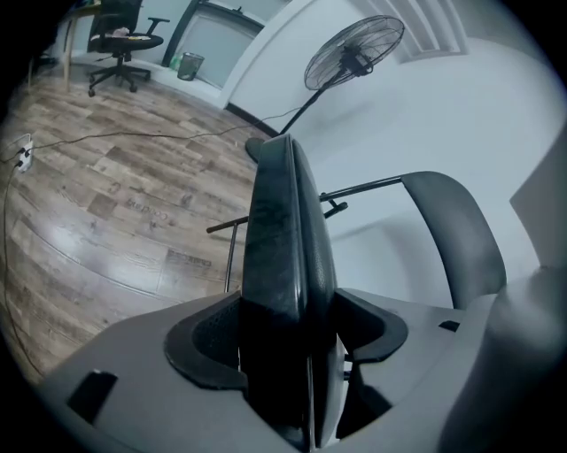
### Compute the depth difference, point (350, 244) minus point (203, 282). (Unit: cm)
~12.8 cm

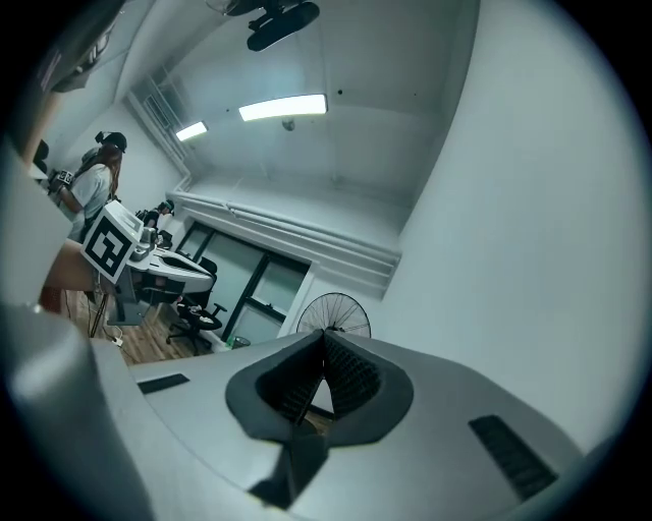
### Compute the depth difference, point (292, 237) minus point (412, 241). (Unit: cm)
~97.6 cm

